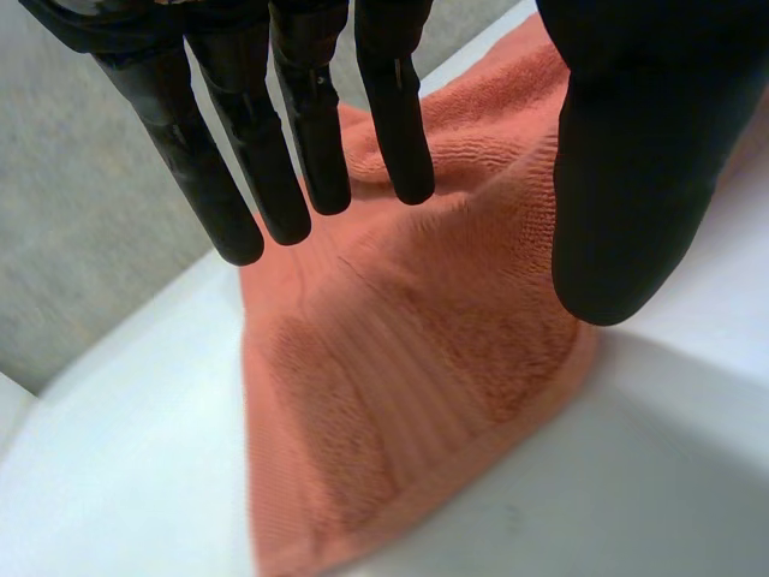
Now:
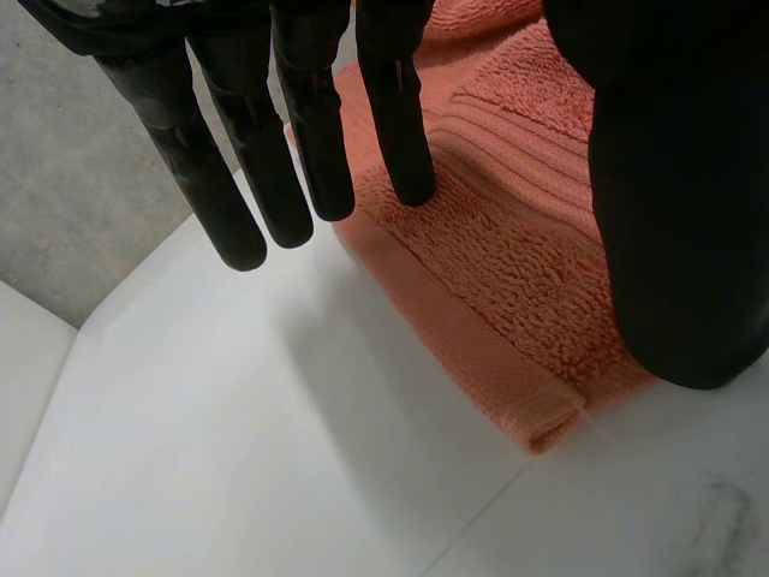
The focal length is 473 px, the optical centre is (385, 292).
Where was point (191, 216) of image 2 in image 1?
[159, 291]
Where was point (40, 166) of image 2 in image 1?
[20, 243]
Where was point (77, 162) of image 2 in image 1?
[56, 241]
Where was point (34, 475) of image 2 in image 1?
out of view
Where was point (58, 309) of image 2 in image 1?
[20, 376]
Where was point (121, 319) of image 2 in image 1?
[74, 394]
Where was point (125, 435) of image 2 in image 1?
[39, 525]
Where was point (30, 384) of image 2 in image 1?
out of view
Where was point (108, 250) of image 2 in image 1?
[77, 322]
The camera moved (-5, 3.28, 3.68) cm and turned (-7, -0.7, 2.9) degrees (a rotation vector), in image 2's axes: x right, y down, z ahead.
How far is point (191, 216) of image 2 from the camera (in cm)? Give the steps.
Match in image 1: (159, 291)
Lens distortion: small
With the camera's turn undone = (159, 291) rotated by (7, 0.7, -2.9) degrees = (163, 244)
Shift in x = 163 − 191 = -28 px
Pixels from centre = 163 − 385 = -222 px
Depth = (focal length × move right − pixels from centre × move ahead) / shift = (473 × (-5) − (-222) × 3.68) / (-28) = (-2365 − (-816.96)) / (-28) = -1548.04 / (-28) = 55.3 cm
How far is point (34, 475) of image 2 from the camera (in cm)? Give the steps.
Match in image 1: out of view, so can't triangulate
Depth by eye ≈ 29.8 cm
